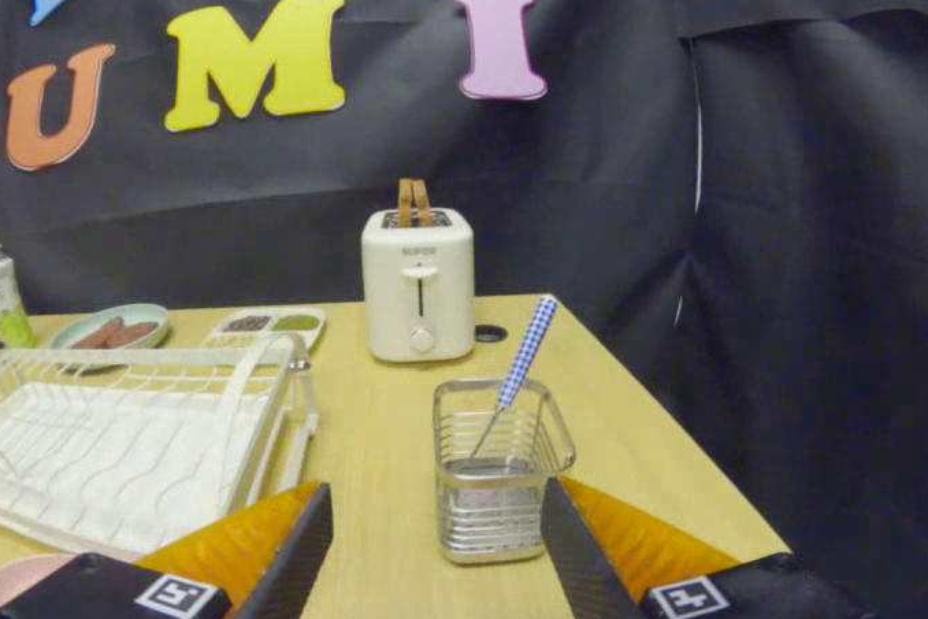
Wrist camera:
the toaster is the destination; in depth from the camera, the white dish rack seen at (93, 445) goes farther
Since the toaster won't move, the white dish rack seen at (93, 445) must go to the right in the image to meet it.
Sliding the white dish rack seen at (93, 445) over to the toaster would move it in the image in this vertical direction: up.
